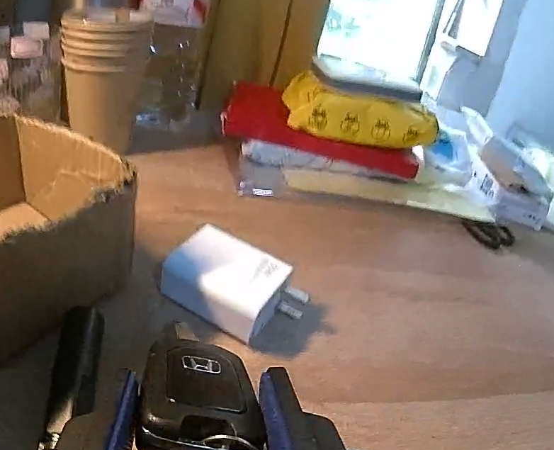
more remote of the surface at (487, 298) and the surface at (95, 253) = the surface at (487, 298)
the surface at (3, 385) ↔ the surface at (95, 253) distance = 77 mm
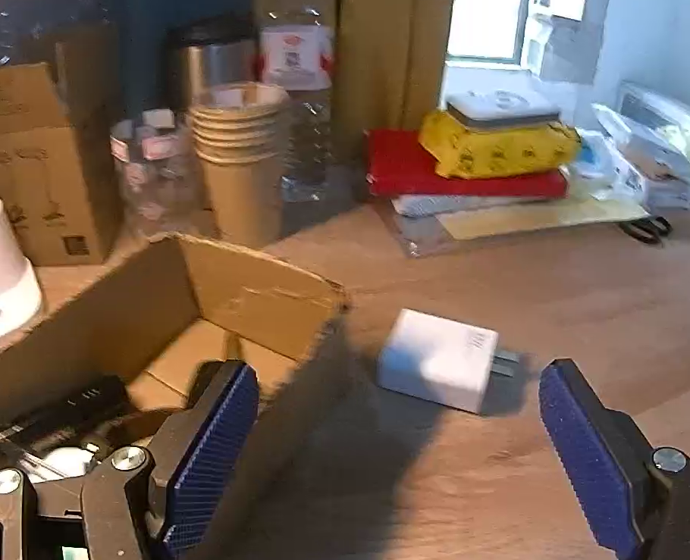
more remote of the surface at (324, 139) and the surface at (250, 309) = the surface at (324, 139)
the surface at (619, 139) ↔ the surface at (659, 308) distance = 214 mm
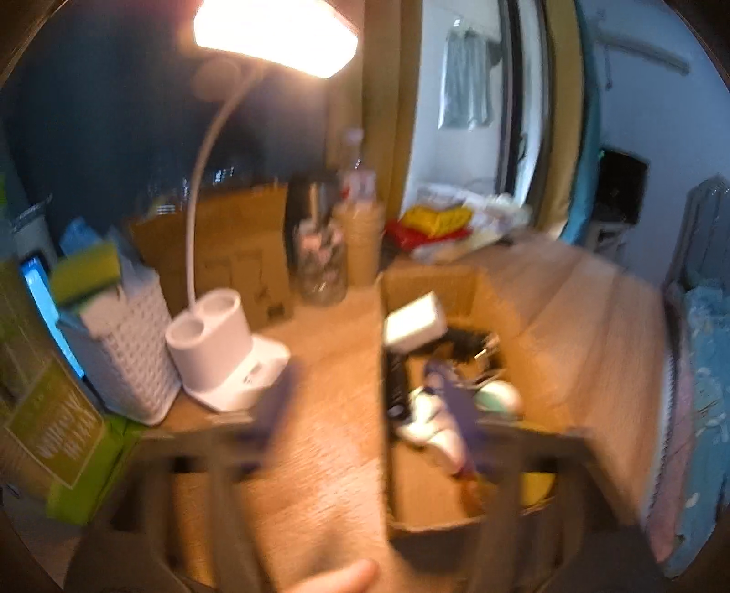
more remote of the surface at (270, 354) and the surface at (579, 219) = the surface at (579, 219)
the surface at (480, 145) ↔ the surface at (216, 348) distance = 2077 mm
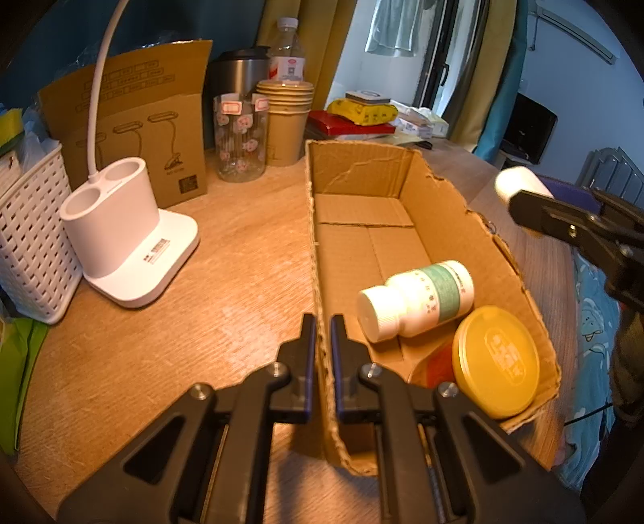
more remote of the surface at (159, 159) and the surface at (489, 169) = the surface at (489, 169)
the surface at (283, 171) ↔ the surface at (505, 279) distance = 281 mm
